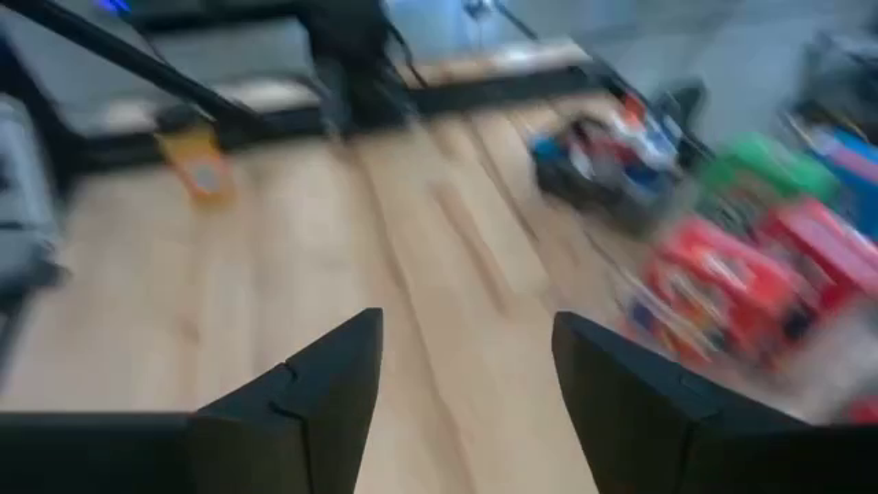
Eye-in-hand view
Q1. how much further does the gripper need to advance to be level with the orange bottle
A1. 0.350 metres

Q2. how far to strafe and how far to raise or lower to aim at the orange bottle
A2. 0.257 metres to the left; 0.013 metres up

